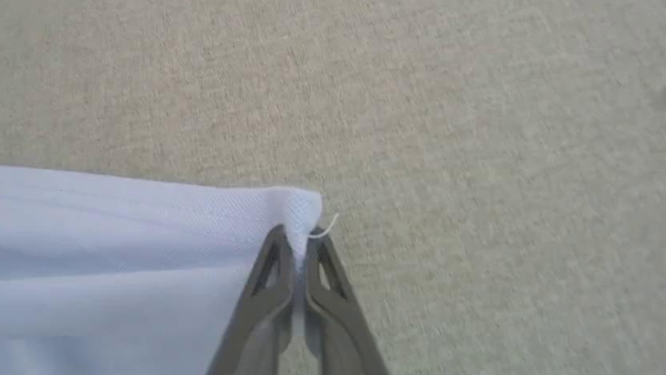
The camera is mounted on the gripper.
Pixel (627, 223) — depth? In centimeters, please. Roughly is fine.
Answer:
I'd estimate 14 centimeters.
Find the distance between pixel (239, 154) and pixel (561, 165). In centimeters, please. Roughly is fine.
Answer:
My estimate is 11 centimeters.
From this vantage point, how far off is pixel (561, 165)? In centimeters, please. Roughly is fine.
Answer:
Looks like 15 centimeters.
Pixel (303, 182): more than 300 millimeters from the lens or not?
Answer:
No.
